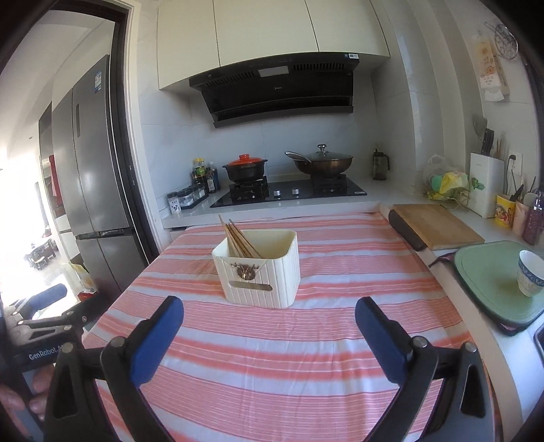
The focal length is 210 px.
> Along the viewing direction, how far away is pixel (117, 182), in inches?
It's 33.4 in away.
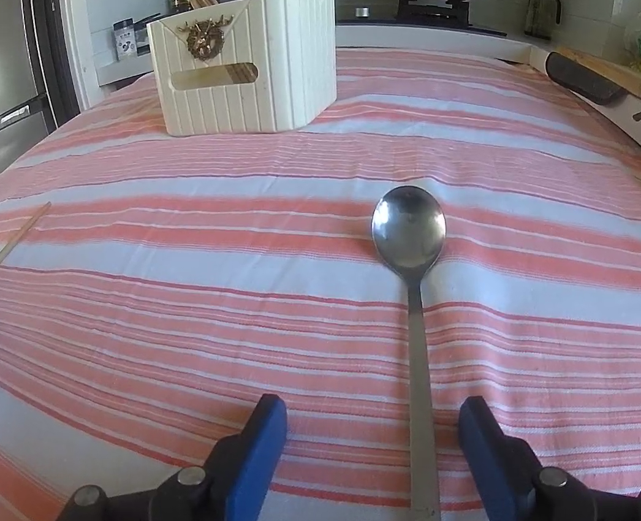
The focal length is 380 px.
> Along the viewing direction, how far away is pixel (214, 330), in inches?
It's 6.0 in away.
